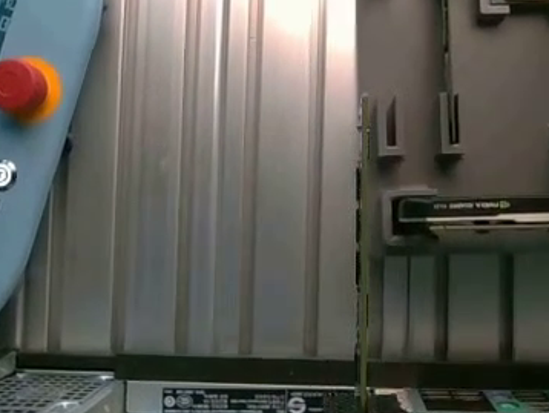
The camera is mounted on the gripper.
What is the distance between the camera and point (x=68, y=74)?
13.7 inches
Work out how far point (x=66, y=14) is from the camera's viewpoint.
13.7 inches
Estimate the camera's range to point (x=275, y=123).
14.8 inches
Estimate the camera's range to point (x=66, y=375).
14.8 inches
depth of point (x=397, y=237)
12.8 inches
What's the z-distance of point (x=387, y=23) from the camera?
14.3 inches
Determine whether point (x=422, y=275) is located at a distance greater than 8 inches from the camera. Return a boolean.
True
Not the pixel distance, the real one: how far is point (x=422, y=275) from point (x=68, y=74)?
9.4 inches
